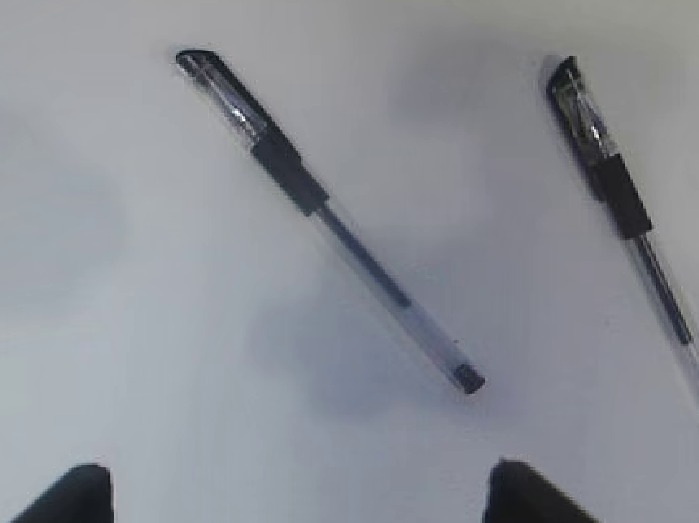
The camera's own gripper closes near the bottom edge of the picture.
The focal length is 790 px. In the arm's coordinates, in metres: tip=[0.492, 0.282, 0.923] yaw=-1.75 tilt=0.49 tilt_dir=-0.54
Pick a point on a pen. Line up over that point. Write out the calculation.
Pen: pixel (211, 76)
Where the gripper would land: (214, 444)
Gap right in the picture ≈ -0.004 m
Gap up in the picture ≈ 0.121 m
Picture right, in the arm's axes = (cos(yaw), sin(yaw)) = (cos(-1.75), sin(-1.75)) = (-0.178, -0.984)
Picture up, in the arm's axes = (-sin(yaw), cos(yaw)) = (0.984, -0.178)
Move = gap right × picture right + gap up × picture up = -0.004 × (-0.178, -0.984) + 0.121 × (0.984, -0.178) = (0.120, -0.018) m
Target = tip + move = (0.492, 0.282) + (0.120, -0.018) = (0.612, 0.264) m
Length of the move = √(0.120² + (-0.018)²) = 0.121 m
Lined up before moving (within 0.02 m)? 0.121 ≥ 0.02, so no
